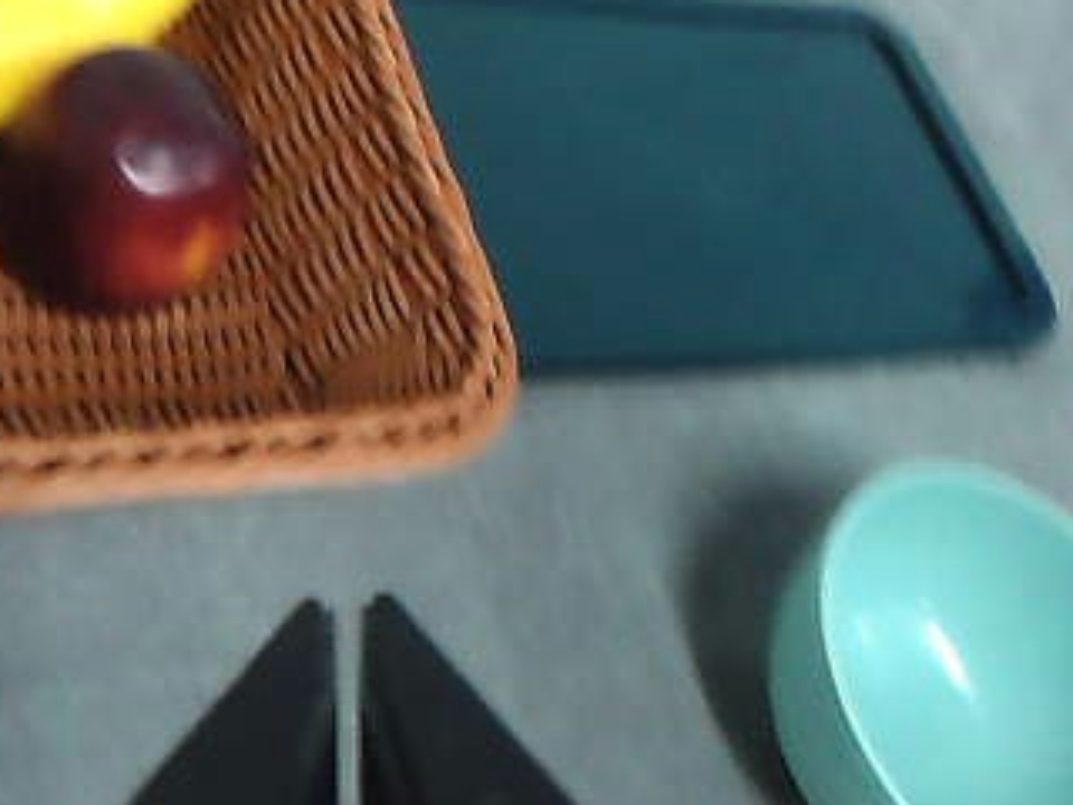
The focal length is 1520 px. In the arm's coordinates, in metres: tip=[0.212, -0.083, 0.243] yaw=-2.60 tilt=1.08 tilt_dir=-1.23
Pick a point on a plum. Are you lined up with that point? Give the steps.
Plum: pixel (132, 169)
Where the gripper would land, going straight down: below the image
Error right in the image ≈ 0.001 m
Error up in the image ≈ 0.185 m
Image right, in the arm's axes = (cos(yaw), sin(yaw)) = (cos(-2.60), sin(-2.60)) = (-0.857, -0.516)
Image up, in the arm's axes = (-sin(yaw), cos(yaw)) = (0.516, -0.857)
Move = error right · image right + error up · image up = 0.001 · (-0.857, -0.516) + 0.185 · (0.516, -0.857) = (0.095, -0.159) m
Goal = tip + move = (0.212, -0.083) + (0.095, -0.159) = (0.307, -0.242) m
Distance to move = √(0.095² + (-0.159)²) = 0.185 m
Lined up (within 0.02 m)? 0.185 ≥ 0.02, so no
